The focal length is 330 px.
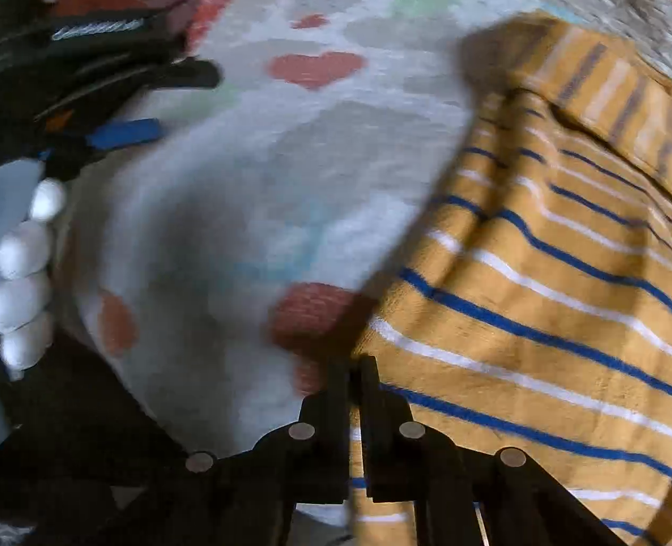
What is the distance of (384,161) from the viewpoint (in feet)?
0.66

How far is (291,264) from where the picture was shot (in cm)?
18.6

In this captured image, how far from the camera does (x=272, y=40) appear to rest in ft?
1.18

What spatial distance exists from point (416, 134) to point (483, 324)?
14.1 centimetres

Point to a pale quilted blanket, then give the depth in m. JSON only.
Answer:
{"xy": [273, 169], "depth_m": 0.221}

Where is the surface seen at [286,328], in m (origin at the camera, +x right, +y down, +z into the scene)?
(-0.027, 0.030, 0.173)

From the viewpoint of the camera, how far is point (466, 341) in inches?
5.23

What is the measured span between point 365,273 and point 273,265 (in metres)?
0.05

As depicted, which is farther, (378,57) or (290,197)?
(378,57)

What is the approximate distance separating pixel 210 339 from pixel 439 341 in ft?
0.43

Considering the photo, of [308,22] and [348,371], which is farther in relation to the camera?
[308,22]

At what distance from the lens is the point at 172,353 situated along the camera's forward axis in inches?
7.44

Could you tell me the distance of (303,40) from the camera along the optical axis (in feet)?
1.13

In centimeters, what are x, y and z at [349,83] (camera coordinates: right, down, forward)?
(1.1, -17.6, 26.7)

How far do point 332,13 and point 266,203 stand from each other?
326mm

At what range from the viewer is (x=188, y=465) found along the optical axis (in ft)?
0.21

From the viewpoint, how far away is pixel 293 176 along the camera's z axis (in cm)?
21.3

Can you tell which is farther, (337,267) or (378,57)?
(378,57)
